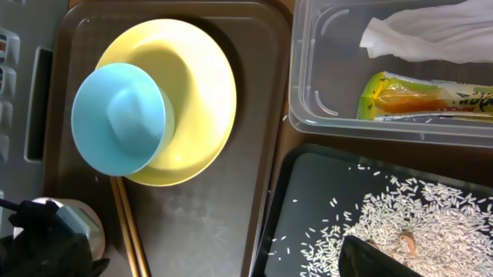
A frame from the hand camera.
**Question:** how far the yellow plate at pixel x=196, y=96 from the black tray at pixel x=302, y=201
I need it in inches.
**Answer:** ~6.3 inches

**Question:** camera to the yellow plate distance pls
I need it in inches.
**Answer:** ~12.6 inches

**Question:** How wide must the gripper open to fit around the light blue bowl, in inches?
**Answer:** ~4.5 inches

